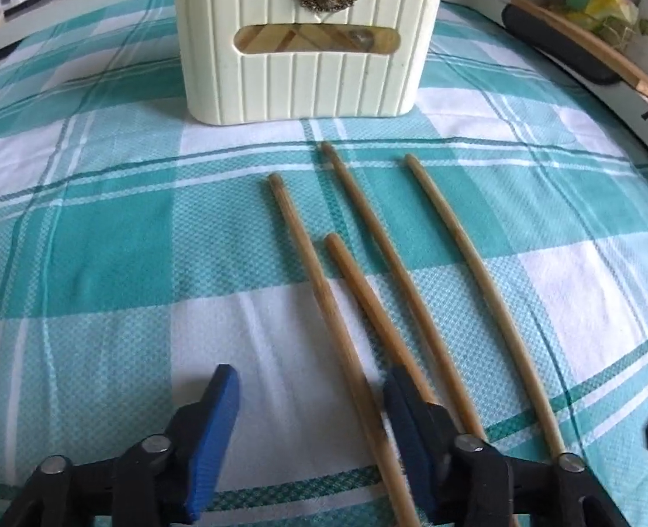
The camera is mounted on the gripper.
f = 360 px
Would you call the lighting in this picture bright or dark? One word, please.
Bright
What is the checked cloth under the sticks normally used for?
Covering a table
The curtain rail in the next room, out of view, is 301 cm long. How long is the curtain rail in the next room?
301 cm
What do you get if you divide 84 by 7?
Dividing 84 by 7 gives 12.
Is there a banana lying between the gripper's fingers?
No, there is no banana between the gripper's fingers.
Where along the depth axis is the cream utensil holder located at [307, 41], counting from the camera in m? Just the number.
0.178
